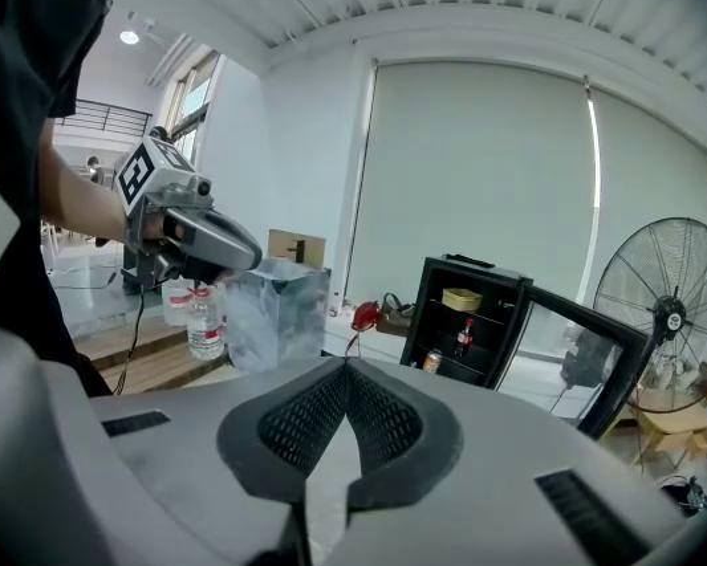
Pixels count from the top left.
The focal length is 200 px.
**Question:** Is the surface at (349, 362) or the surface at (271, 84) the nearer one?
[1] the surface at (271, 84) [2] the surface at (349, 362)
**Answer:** 2

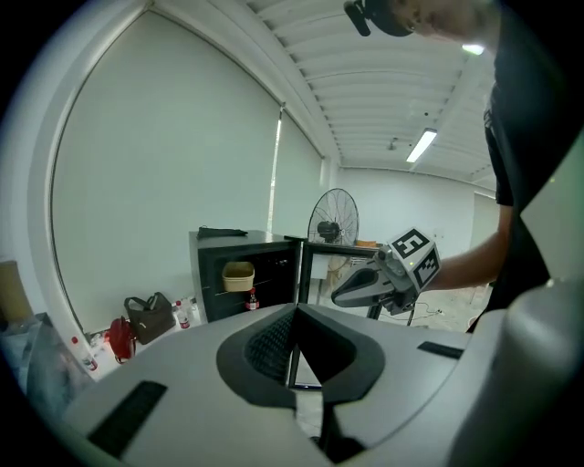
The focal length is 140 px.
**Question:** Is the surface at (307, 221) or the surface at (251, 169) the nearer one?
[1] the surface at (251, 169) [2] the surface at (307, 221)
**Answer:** 1

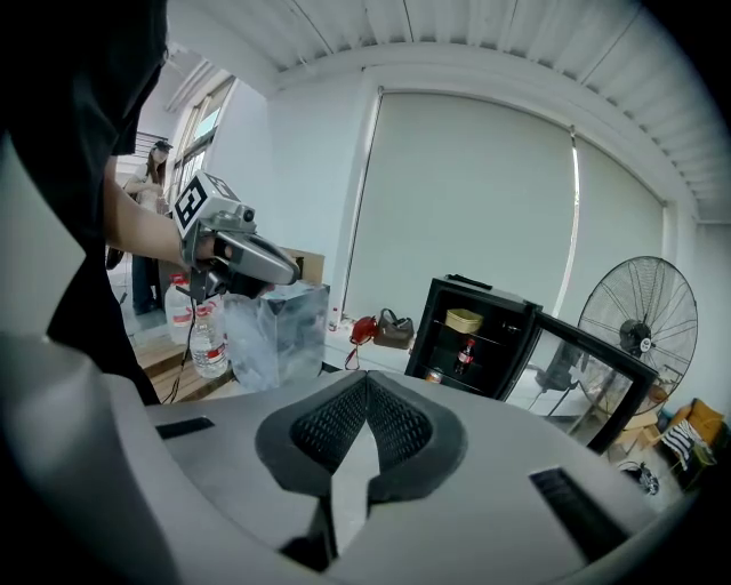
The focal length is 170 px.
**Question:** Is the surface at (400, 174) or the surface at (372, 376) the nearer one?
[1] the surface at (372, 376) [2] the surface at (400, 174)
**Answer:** 1

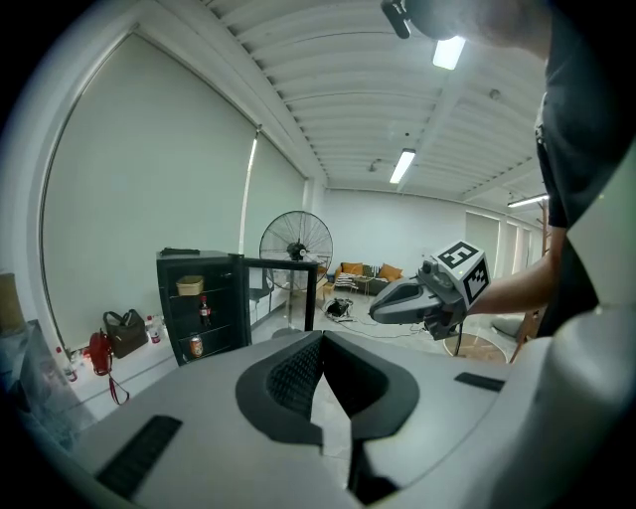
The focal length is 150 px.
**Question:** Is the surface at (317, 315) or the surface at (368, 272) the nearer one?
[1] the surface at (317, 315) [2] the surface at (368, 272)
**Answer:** 1

